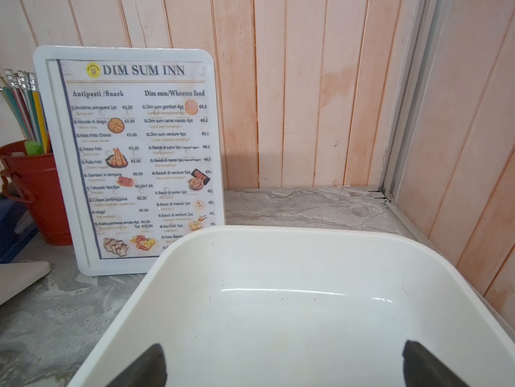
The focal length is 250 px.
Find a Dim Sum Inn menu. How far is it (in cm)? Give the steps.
Position in the image: (138, 106)
Opposite edges: (78, 160), (217, 150)
Span in the image = √((217 − 78)² + (160 − 150)²) = 139 px
Real span ≈ 14.5 cm
Depth = focal length × real span ÷ span in the image = 250 × 14.5 ÷ 139 = 26.1 cm
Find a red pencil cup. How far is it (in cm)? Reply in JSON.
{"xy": [31, 172], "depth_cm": 28.8}
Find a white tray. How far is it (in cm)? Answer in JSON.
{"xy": [283, 315], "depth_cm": 24.2}
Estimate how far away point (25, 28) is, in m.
0.388
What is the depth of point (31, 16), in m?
0.382
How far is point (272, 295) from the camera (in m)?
0.254
